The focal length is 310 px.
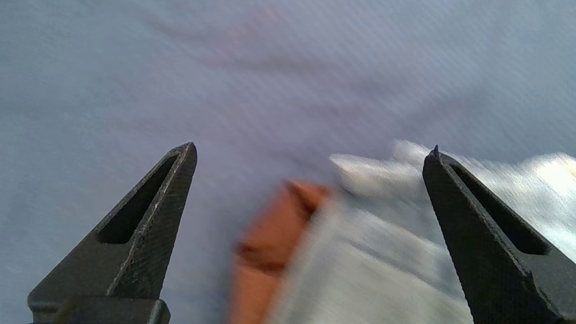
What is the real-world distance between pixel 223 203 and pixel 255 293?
0.05m

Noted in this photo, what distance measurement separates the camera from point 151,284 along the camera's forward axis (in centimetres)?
8.1

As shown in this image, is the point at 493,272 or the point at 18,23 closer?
the point at 493,272

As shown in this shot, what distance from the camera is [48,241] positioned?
0.14 metres

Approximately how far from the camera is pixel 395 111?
21.4cm

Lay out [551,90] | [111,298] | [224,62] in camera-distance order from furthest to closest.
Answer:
[551,90] > [224,62] > [111,298]

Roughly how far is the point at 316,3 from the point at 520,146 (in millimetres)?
185

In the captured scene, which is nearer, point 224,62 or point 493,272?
point 493,272

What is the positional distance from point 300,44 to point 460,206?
153mm

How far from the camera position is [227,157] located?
0.574ft

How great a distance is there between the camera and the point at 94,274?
64 millimetres

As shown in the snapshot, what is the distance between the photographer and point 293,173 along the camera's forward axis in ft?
0.59

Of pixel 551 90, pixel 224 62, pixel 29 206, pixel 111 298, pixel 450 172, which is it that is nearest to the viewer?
pixel 111 298

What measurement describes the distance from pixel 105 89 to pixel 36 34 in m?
0.05

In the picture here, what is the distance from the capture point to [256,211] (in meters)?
0.17

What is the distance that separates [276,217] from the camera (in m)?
0.16

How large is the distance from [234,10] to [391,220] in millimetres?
162

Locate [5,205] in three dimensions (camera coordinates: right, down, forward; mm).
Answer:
(-133, 20, 143)

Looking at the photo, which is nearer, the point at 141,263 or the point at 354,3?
the point at 141,263

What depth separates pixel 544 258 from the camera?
0.233 ft

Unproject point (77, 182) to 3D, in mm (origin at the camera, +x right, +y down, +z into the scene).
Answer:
(-106, 10, 153)

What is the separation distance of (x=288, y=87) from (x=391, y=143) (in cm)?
7.7

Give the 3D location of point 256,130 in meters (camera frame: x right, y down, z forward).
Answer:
(-0.019, -0.019, 0.184)
